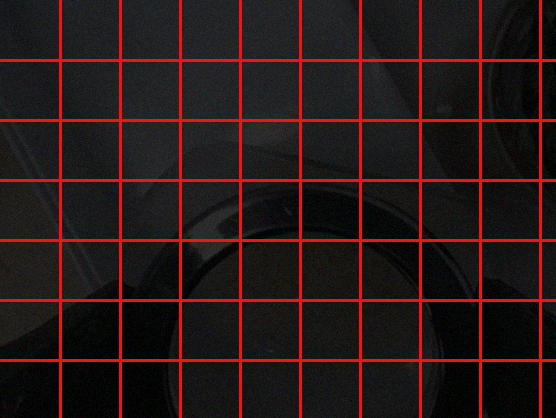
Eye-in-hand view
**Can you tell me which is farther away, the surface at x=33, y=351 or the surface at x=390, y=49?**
That would be the surface at x=390, y=49.

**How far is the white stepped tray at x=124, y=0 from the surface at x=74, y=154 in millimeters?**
I get 54 mm.

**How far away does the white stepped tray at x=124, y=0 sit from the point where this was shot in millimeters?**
Close to 240 mm.

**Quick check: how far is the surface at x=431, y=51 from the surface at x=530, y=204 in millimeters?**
Straight line: 80 mm.

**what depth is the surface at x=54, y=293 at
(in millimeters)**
It's 255 mm away.

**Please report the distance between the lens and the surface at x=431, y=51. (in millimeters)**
230 mm from the camera.

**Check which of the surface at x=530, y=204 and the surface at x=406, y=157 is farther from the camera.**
The surface at x=406, y=157.

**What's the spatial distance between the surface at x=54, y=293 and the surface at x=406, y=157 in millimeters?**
It comes to 132 mm.

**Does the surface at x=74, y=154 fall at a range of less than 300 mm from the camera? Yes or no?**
Yes.

